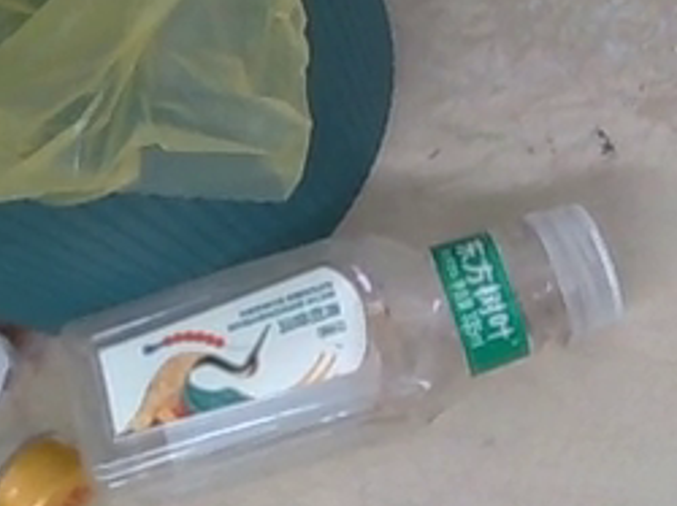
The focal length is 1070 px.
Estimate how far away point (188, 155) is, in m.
0.168
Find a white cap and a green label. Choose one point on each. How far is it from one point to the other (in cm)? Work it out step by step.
White cap: pixel (586, 269), depth ~ 31.1 cm
Green label: pixel (488, 320), depth ~ 30.9 cm
Gap in the image plane ~ 3.2 cm
Depth gap = 31.1 - 30.9 = 0.2 cm
Straight-line distance = sqrt(gap in the image plane**2 + depth gap**2) = sqrt(3.2**2 + 0.2**2) = 3.2 cm
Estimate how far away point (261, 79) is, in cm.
17.5
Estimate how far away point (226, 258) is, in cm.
32.6
